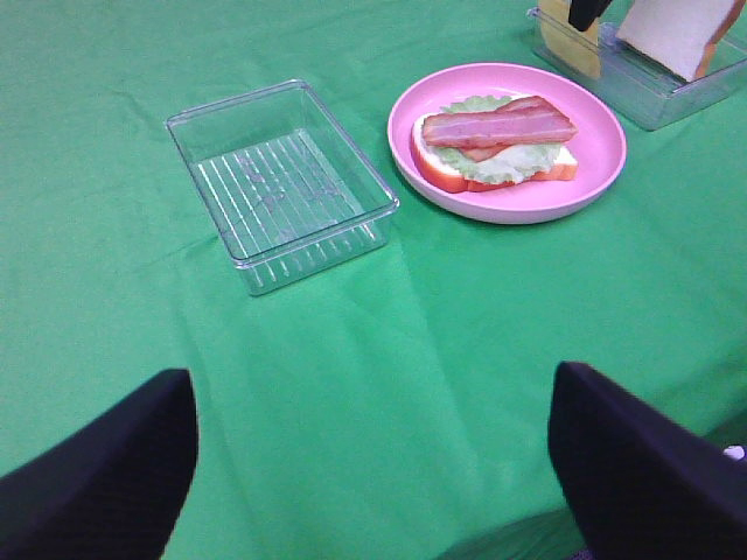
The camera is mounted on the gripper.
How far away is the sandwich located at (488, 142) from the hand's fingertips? 418 mm
